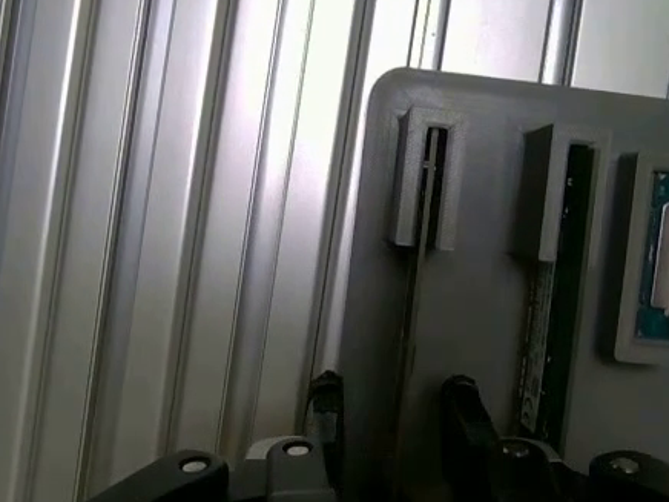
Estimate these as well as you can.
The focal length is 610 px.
### Camera-to-pixel 192,140 range in centimeters? Number only.
17.5

### Tell me the distance between the camera and the ram at 413,290. [centimeters] Number only.
16.6

### Which lies at a shorter distance from the camera: pixel 646,270 or pixel 330,501?
pixel 330,501

### Give me the depth of the tray at 499,106. [centimeters] Number only.
17.1

### Give the 3D distance separating the ram at 413,290 and the tray at 499,106. [centimeters] Number only.
5.8

